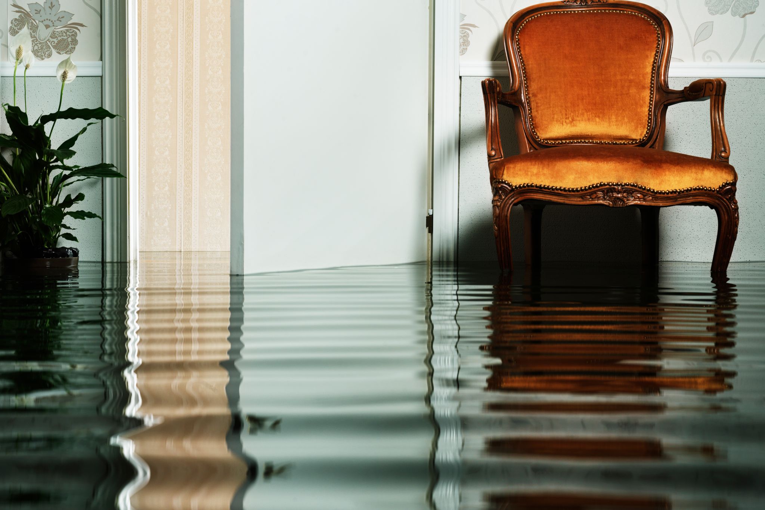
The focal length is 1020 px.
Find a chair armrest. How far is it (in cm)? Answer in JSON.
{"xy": [714, 110], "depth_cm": 264.3}
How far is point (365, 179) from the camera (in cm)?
270.6
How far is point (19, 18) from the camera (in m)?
3.283
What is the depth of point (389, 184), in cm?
282.9
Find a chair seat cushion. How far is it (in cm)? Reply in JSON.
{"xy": [611, 167], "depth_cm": 245.2}
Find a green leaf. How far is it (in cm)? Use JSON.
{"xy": [78, 114], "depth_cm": 292.8}
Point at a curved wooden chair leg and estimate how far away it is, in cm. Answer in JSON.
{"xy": [725, 232], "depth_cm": 250.8}
